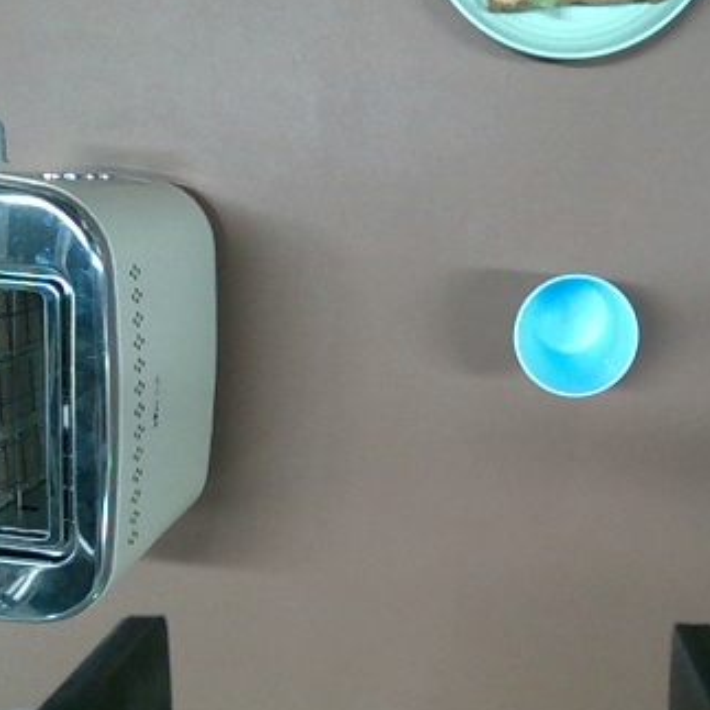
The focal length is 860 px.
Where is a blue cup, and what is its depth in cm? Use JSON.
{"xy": [579, 326], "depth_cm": 60.5}
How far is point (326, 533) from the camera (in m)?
0.654
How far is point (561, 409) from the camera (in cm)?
62.6
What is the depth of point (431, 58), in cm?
58.3
